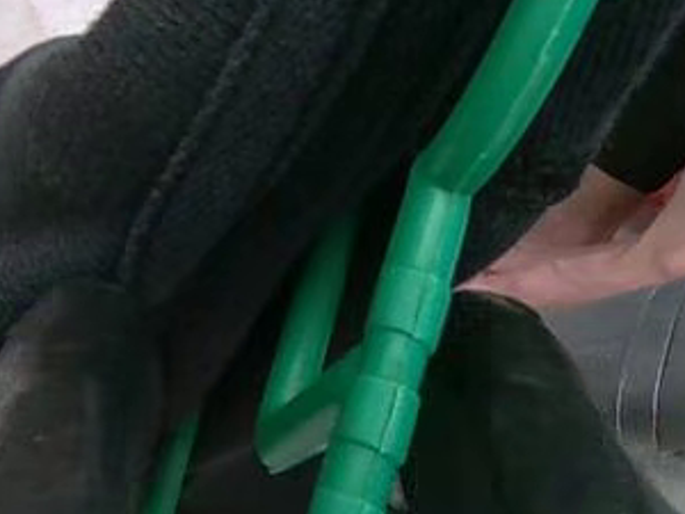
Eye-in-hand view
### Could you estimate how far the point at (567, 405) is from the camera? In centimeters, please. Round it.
I'd say 7 centimeters.

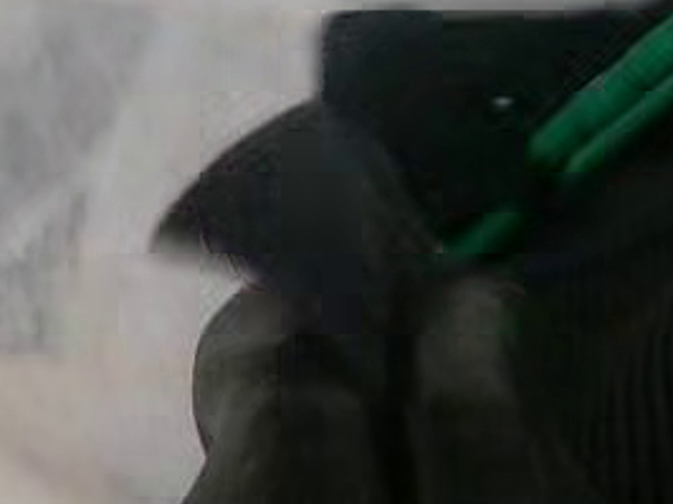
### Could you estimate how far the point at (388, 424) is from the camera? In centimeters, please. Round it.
I'd say 7 centimeters.

